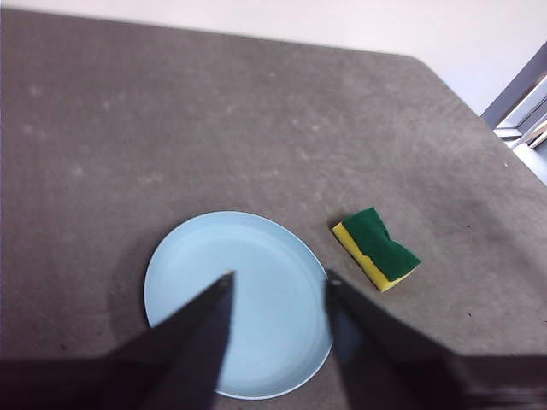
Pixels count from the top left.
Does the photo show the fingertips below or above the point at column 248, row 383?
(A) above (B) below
(A) above
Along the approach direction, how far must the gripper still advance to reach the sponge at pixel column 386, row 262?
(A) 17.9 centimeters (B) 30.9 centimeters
(B) 30.9 centimeters
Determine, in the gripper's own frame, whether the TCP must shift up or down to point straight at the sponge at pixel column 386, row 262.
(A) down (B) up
(A) down
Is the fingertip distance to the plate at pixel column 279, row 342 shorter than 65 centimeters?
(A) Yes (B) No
(A) Yes
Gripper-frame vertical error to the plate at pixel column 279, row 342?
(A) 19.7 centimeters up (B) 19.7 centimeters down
(B) 19.7 centimeters down
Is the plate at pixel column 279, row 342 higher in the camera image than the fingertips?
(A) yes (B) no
(B) no
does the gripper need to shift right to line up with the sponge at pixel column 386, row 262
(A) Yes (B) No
(A) Yes
